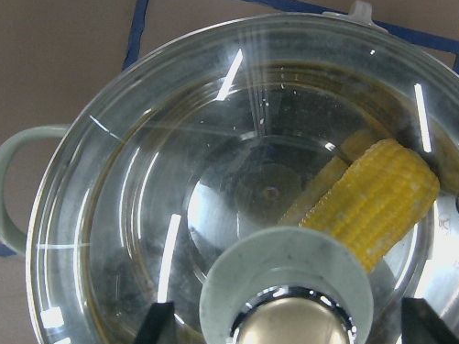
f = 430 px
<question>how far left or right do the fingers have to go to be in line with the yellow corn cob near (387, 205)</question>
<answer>Right by 6.2 cm.</answer>
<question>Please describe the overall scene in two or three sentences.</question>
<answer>A round pot covered with a transparent lid is viewed from above, with a piece of yellow corn visible through the lid. The lid's round knob is in the foreground, and a pale handle extends from the left side of the pot. The pot rests on a brown surface marked with dark blue lines.</answer>
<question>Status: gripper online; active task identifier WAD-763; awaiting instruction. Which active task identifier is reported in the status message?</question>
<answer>The active task identifier is WAD-763.</answer>
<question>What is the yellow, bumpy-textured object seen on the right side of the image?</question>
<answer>A piece of corn on the cob</answer>
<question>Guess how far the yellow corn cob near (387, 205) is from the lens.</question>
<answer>23.7 cm.</answer>
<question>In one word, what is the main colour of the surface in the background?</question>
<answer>Brown</answer>
